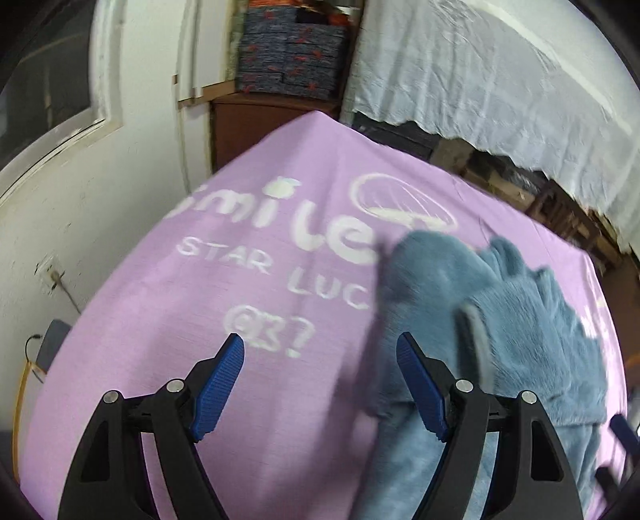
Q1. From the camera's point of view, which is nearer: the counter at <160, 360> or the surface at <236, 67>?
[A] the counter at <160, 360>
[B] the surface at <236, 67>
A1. A

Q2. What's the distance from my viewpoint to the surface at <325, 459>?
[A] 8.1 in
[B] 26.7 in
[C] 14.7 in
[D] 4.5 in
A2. D

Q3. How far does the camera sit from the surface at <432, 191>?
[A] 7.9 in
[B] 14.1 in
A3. B

